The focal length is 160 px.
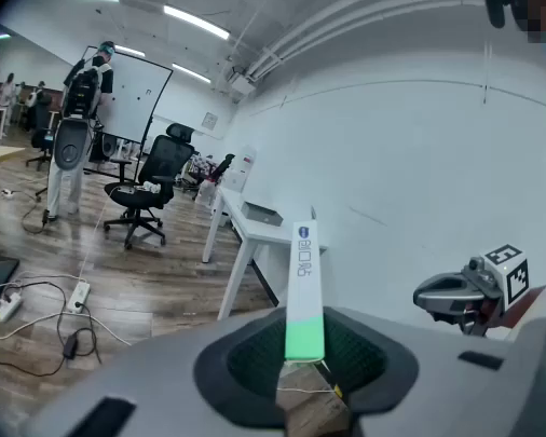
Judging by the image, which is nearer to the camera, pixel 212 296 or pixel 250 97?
pixel 212 296

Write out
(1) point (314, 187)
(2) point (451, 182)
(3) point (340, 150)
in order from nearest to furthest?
(2) point (451, 182) → (3) point (340, 150) → (1) point (314, 187)

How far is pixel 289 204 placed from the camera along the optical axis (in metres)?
1.54

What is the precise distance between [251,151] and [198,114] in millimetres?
4361

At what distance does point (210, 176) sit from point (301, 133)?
2.14m

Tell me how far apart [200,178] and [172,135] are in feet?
5.06

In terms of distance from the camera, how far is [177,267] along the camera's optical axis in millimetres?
1380

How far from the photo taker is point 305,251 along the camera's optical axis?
0.11 metres

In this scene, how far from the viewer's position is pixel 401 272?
63.9cm

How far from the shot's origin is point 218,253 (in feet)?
6.08

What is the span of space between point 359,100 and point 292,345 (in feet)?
5.39

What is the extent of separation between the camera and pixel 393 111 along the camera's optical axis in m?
0.84

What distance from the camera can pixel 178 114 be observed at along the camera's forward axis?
4838 mm

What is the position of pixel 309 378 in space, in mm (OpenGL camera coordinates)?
(194, -1056, -774)

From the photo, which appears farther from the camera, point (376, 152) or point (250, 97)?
point (250, 97)

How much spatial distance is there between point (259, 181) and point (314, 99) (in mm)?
1234

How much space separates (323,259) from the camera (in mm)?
1077

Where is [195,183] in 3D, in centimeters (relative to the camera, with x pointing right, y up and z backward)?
(-176.6, 79.2, -363.4)

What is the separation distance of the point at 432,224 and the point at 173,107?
6912 mm

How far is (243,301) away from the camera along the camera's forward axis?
1.30 metres

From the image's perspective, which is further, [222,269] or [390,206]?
[222,269]

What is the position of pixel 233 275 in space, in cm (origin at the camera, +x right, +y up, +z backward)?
(-23.1, -32.3, -90.2)

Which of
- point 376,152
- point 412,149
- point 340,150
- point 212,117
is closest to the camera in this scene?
point 412,149
